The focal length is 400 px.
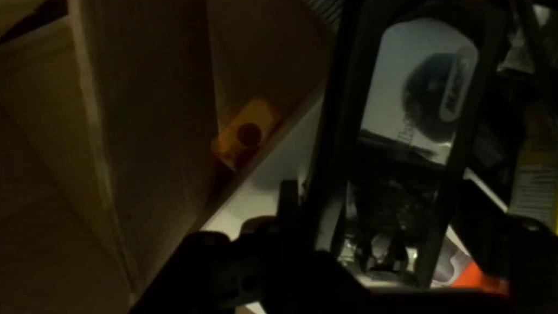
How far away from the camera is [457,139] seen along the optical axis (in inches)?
5.12

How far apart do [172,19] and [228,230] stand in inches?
3.14

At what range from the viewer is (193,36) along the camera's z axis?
0.15m

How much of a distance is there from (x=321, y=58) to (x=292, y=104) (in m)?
0.02

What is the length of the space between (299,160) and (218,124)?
0.04m

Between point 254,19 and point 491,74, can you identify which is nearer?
point 491,74

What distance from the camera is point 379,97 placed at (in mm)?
126

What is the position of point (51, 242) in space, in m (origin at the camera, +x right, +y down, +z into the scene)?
(-0.104, 0.039, 0.192)

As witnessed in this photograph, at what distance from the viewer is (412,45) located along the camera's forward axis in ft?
0.40

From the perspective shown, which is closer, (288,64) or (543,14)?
(543,14)

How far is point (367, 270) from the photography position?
0.14 m

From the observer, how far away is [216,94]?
17.0 centimetres

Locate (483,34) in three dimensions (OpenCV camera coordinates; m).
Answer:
(0.064, -0.038, 0.120)

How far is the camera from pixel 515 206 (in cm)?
15.4

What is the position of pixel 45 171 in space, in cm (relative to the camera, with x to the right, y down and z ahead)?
(-11.3, 0.7, 20.1)

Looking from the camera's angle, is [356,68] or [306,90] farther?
[306,90]

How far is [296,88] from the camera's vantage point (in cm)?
16.3

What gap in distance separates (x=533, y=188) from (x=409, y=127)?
6.3 cm

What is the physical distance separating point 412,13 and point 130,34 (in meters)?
0.08

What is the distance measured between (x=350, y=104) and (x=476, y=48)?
4.3 centimetres

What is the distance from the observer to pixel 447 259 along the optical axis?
159mm
